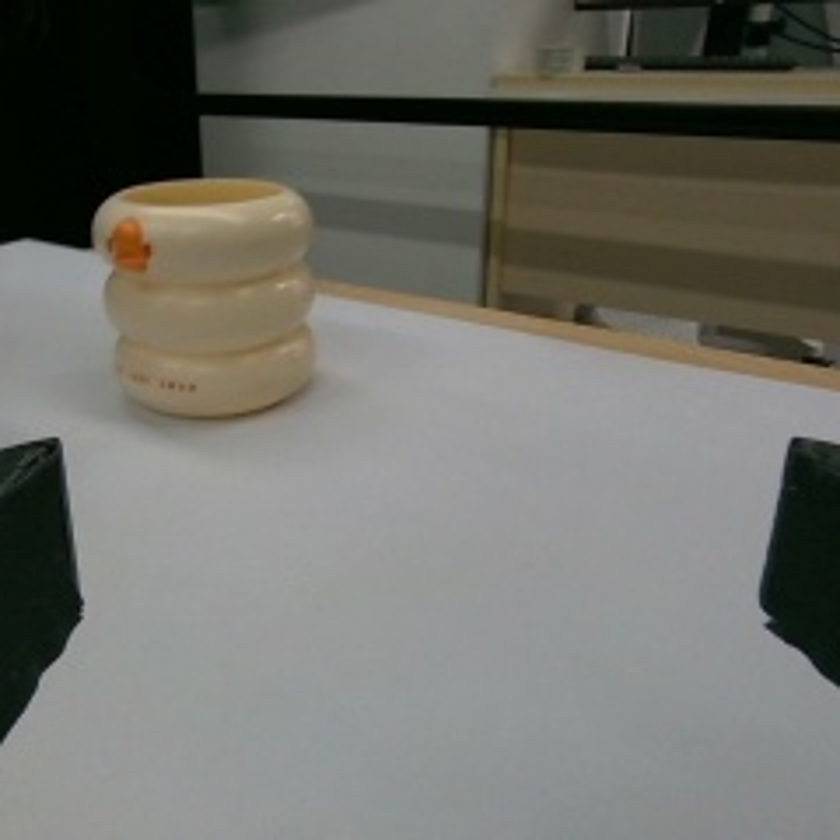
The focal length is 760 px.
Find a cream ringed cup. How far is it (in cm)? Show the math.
Position in the image: (208, 299)
Opposite edges: (106, 303), (312, 293)
Apparent size = sqrt((312 - 106)**2 + (303 - 293)**2) = 206 px
Actual size ~ 9.6 cm
Distance from the camera = focal length * actual size / apparent size = 760 * 9.6 / 206 = 35.4 cm
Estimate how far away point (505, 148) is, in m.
1.479
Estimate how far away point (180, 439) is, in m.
0.348
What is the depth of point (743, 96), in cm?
118.1
